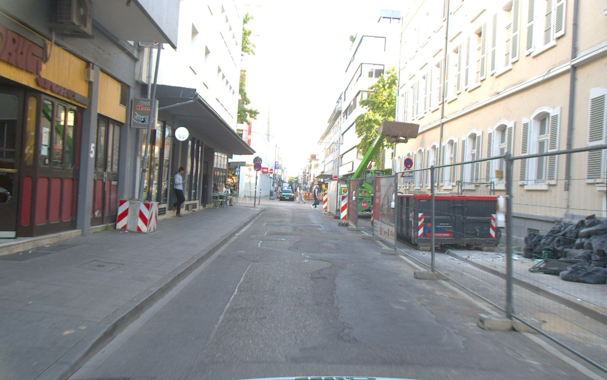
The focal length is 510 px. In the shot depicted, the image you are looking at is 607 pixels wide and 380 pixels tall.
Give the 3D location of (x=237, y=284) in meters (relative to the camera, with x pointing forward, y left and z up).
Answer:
(8.14, 1.13, -1.48)

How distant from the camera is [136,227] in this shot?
13012 mm

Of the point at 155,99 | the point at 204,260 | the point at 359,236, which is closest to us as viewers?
the point at 204,260

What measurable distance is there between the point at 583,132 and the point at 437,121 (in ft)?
43.4

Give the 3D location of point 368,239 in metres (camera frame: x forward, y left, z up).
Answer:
(16.44, -1.92, -1.61)

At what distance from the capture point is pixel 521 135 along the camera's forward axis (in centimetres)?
1636

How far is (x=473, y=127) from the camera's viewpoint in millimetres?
20824

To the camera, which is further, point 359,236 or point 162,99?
point 359,236

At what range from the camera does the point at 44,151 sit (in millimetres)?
9443

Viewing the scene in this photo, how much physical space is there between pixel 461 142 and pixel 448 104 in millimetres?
2756

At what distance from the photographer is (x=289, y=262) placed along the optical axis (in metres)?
10.7

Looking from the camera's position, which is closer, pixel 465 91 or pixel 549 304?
pixel 549 304

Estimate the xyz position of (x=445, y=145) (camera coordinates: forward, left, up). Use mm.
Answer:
(24342, -6521, 1882)

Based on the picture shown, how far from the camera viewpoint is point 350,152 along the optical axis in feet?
218

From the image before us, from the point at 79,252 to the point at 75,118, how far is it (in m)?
3.30

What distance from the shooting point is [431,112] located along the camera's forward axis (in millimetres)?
27088

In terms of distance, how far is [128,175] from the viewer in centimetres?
1372

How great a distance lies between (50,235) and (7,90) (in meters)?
2.69

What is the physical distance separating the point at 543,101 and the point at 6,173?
13811 mm

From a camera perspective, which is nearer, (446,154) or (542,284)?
(542,284)

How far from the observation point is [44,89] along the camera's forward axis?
29.7ft

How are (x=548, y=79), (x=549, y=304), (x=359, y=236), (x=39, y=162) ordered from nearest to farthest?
1. (x=549, y=304)
2. (x=39, y=162)
3. (x=548, y=79)
4. (x=359, y=236)

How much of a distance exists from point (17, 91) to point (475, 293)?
27.1 feet
